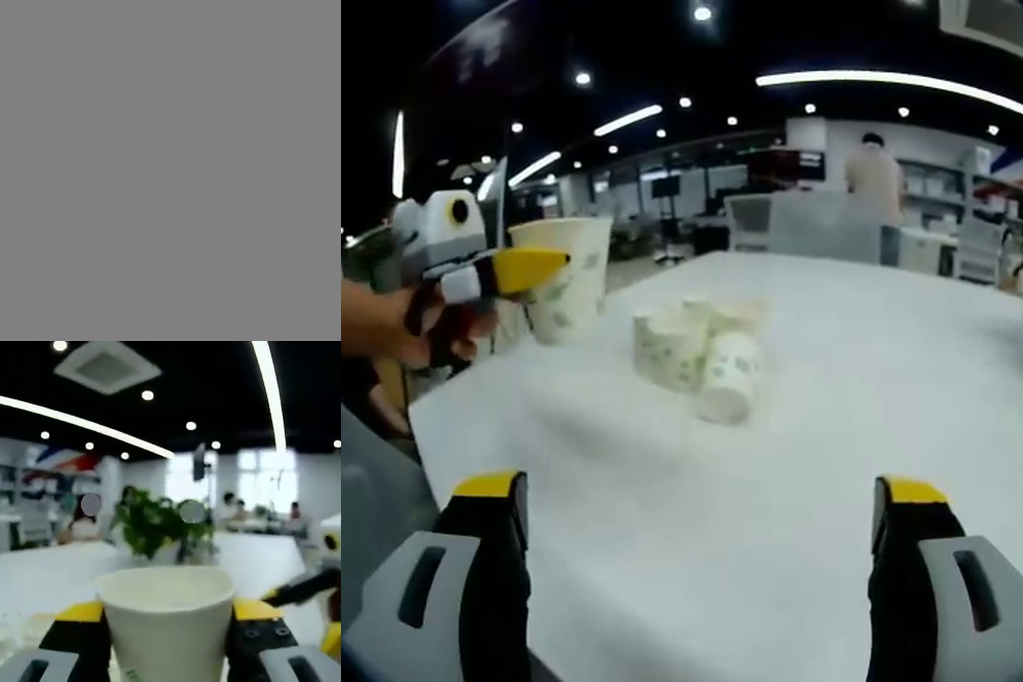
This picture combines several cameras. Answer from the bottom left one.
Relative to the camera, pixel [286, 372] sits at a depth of 2.2m.
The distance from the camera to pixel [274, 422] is 3.4m.
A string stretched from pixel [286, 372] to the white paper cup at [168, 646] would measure 3.3m.
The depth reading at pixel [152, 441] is 5.6m.
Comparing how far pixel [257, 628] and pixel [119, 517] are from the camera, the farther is pixel [119, 517].
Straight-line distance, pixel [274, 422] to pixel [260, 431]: 1.2m.
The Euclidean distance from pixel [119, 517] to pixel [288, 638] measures 0.8m.
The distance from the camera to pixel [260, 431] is 4.5m.
